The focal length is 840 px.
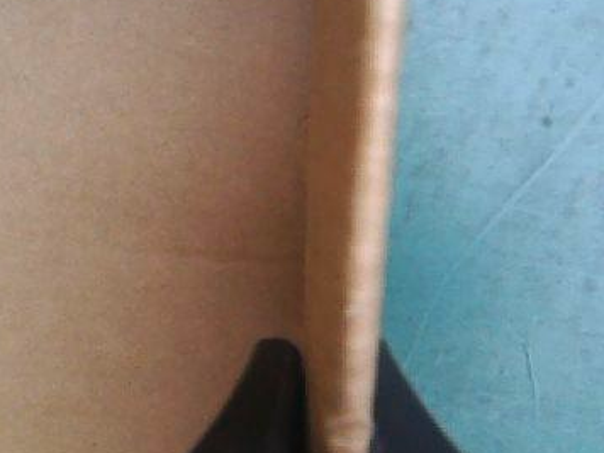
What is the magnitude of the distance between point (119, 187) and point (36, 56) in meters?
0.032

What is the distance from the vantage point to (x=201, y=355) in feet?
0.591

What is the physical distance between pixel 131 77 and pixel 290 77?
0.033 meters

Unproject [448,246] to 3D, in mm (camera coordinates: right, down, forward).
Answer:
(33, 4, 186)

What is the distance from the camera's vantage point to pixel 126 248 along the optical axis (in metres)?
0.177

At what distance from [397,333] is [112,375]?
6.3 centimetres

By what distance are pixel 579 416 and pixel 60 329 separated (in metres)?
0.116

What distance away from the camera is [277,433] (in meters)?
0.092

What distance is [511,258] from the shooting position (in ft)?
0.612

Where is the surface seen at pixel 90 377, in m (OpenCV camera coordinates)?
(-0.045, 0.032, 0.181)

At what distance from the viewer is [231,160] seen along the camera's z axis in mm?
174

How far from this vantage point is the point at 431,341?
190mm

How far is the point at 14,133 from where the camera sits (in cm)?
17.4

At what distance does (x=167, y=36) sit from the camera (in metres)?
0.170

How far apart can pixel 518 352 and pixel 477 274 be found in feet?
0.066

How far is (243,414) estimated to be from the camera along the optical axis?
0.317ft

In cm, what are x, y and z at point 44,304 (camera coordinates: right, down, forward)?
(-5.4, 1.6, 17.9)

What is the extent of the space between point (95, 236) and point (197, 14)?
0.167 feet
